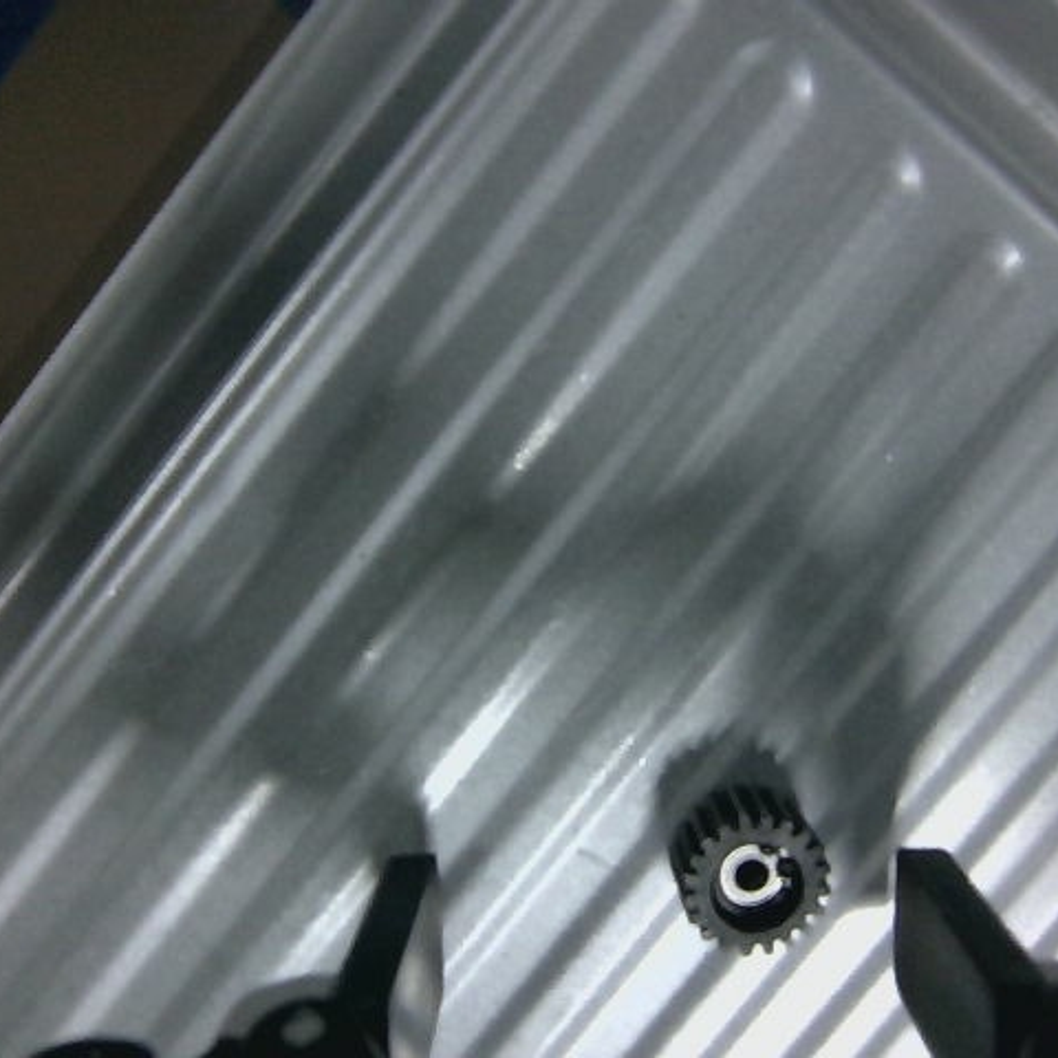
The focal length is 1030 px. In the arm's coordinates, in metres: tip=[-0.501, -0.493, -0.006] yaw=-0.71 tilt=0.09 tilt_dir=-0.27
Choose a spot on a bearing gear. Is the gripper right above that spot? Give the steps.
Bearing gear: pixel (748, 858)
Where the gripper would land: (664, 898)
Error right in the picture ≈ 0.010 m
Error up in the picture ≈ 0.011 m
Picture right, in the arm's axes = (cos(yaw), sin(yaw)) = (cos(-0.71), sin(-0.71)) = (0.758, -0.652)
Picture up, in the arm's axes = (-sin(yaw), cos(yaw)) = (0.652, 0.758)
Move = error right · picture right + error up · picture up = 0.010 · (0.758, -0.652) + 0.011 · (0.652, 0.758) = (0.015, 0.002) m
Goal = tip + move = (-0.501, -0.493) + (0.015, 0.002) = (-0.486, -0.491) m
Length of the move = √(0.015² + 0.002²) = 0.015 m
Lined up (within 0.02 m)? 0.015 < 0.02, so yes
